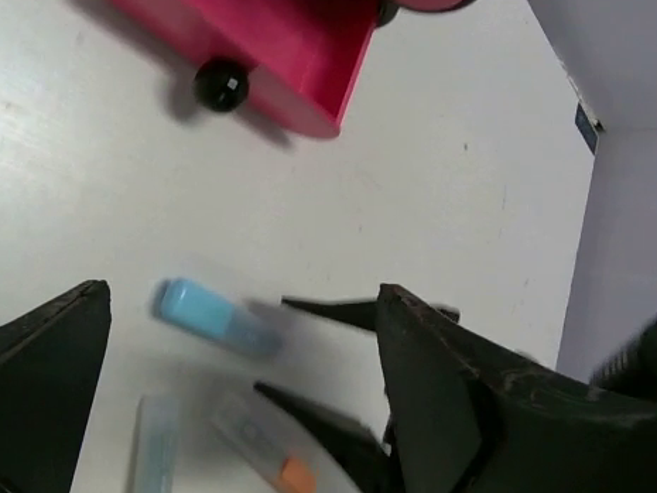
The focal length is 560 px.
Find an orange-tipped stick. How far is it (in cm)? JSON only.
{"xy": [269, 447], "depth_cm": 37.0}
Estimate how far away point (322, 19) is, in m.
0.377
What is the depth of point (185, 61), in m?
0.322
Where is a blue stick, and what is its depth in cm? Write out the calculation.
Pixel: (215, 317)
Edges: (211, 339), (229, 302)
Span in the image = √((229 - 211)² + (339 - 302)²) = 41 px
Actual span ≈ 2.4 cm
Distance from the camera = focal length · actual span / span in the image = 560 · 2.4 / 41 = 32.8 cm
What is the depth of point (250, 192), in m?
0.363
